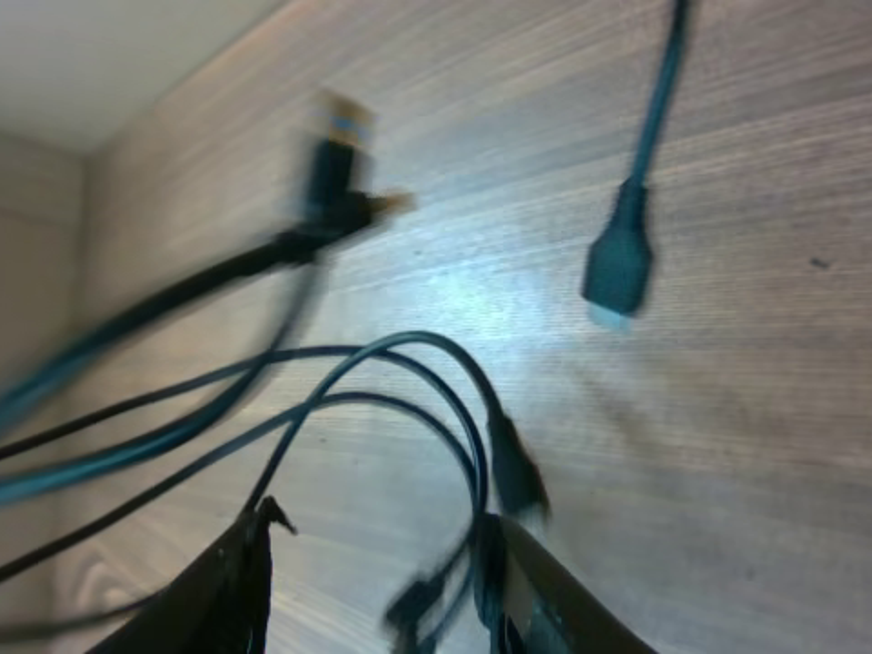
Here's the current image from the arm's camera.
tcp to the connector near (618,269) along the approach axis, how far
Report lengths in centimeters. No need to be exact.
about 21 cm
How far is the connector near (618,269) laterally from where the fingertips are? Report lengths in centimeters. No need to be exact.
12 cm right
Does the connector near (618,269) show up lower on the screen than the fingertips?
no
